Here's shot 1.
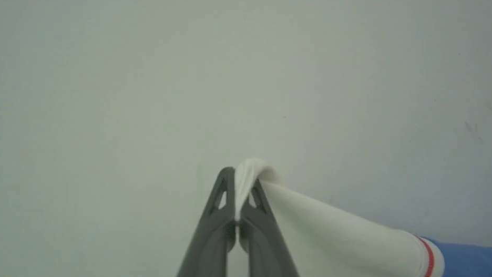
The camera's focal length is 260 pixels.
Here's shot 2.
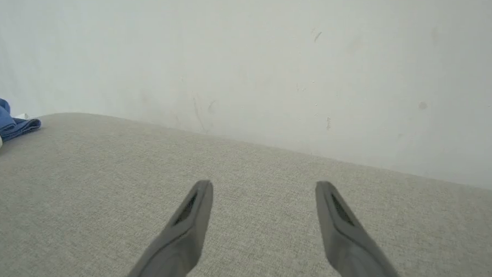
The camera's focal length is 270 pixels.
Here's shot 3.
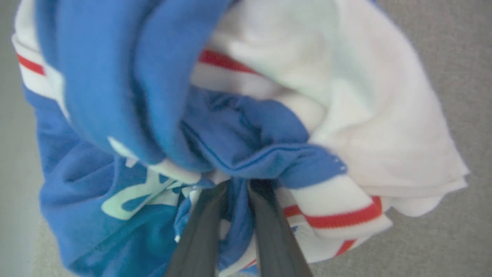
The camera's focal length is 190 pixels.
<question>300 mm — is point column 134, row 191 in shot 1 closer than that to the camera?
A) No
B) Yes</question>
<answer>B</answer>
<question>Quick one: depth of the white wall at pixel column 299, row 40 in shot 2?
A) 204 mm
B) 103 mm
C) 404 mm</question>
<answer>C</answer>
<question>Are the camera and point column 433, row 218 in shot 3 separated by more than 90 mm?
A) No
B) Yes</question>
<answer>B</answer>
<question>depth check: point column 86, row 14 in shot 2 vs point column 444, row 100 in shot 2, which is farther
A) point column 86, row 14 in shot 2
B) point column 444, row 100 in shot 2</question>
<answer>A</answer>
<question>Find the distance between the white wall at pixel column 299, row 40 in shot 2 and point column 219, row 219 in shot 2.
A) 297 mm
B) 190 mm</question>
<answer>A</answer>
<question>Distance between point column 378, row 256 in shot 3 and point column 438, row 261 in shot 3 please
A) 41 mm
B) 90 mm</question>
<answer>A</answer>
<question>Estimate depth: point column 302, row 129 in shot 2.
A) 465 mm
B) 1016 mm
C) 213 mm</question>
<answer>A</answer>
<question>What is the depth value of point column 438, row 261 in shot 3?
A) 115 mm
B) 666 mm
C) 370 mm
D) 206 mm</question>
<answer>A</answer>
